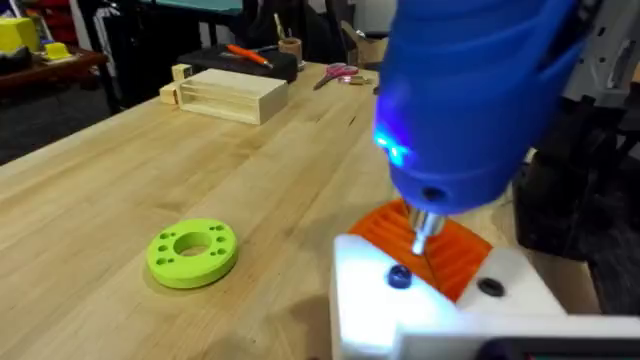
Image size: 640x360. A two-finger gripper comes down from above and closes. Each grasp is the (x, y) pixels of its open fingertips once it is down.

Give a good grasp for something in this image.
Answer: [[189, 254], [229, 285]]

